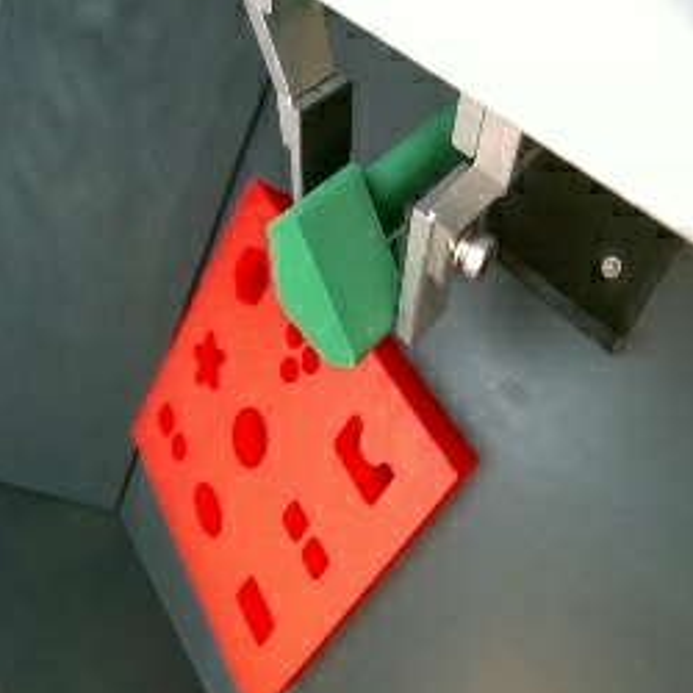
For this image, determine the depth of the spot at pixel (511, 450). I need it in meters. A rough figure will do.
Approximately 0.29 m.
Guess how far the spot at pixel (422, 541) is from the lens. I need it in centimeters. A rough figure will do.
About 32 cm from the camera.
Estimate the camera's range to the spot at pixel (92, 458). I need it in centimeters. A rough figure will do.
I'd estimate 49 cm.
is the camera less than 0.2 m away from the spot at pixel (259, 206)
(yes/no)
No.
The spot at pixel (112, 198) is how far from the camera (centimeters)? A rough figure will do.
40 cm from the camera.
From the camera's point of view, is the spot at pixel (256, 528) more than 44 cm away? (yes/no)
No.
